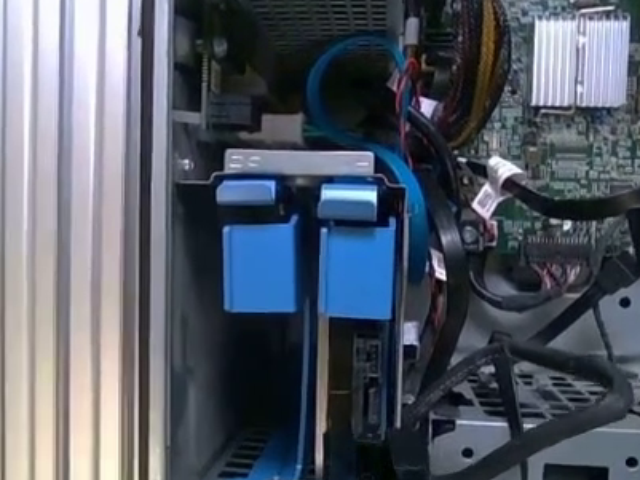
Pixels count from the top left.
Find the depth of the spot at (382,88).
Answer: The camera is 27.1 cm from the spot at (382,88).
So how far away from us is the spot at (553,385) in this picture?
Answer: Somewhere near 28.3 cm.
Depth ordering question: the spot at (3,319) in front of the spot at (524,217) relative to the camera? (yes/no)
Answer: no
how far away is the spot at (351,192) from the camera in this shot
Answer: Estimated at 18.1 cm.
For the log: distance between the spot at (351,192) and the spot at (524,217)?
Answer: Somewhere around 16.0 cm.
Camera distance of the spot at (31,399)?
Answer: 35.9 cm or so.
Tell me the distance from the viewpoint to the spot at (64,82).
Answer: 35.4 cm from the camera.
